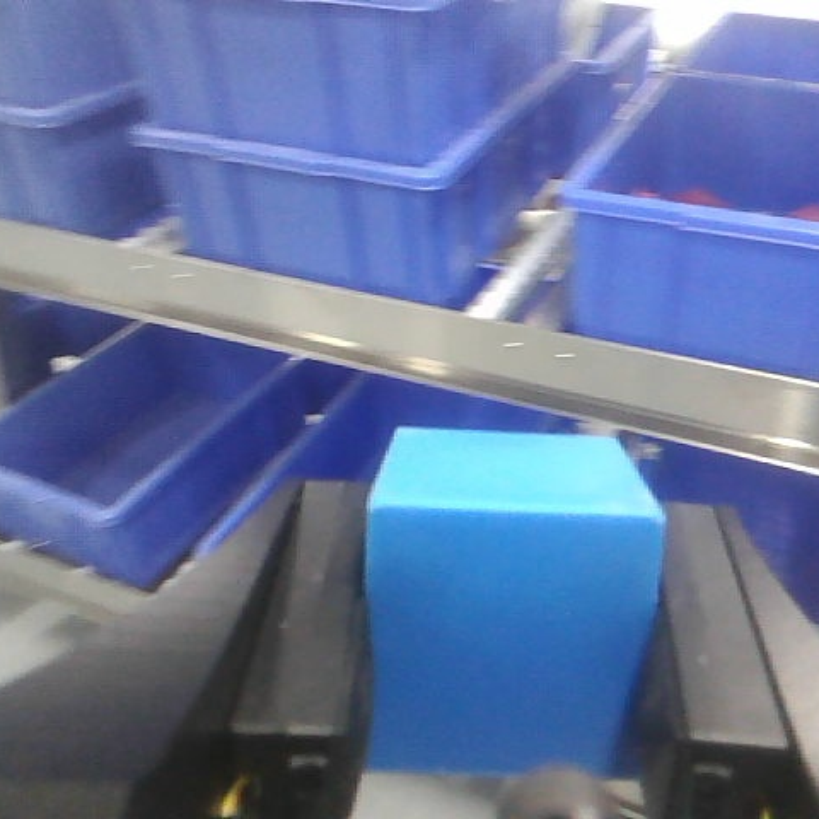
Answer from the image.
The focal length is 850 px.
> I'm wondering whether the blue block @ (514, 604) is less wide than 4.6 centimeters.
Yes.
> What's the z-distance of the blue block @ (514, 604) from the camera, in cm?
10
